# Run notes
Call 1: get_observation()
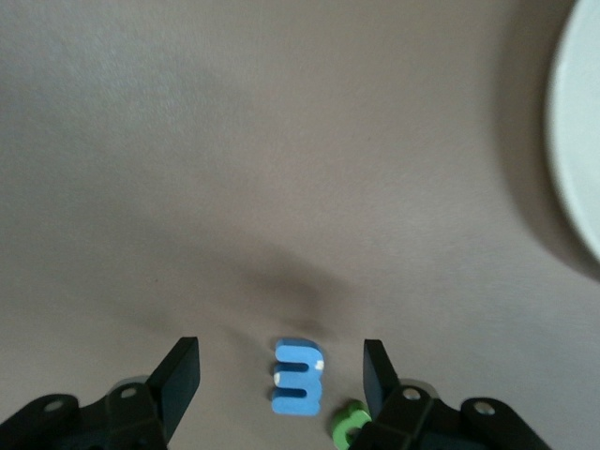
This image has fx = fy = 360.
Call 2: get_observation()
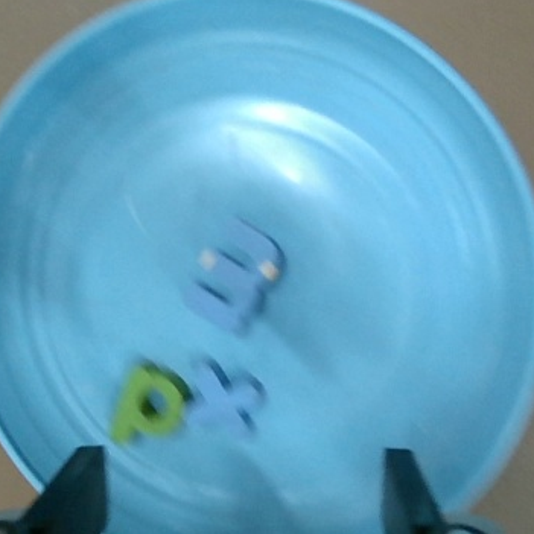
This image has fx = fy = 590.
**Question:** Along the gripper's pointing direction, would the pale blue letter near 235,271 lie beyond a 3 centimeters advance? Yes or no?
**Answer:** yes

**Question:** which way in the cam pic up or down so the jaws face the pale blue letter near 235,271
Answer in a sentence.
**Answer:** In the camera picture, the jaws need to travel toward the pale blue letter near 235,271 by going up.

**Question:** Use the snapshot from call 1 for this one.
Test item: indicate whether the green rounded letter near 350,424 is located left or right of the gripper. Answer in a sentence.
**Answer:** To line up with the green rounded letter near 350,424, the gripper must shift right.

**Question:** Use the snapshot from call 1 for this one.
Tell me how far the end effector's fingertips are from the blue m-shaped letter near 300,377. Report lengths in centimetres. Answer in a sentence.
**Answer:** The Euclidean distance from the gripper fingertips to the blue m-shaped letter near 300,377 is 1.8 centimeters.

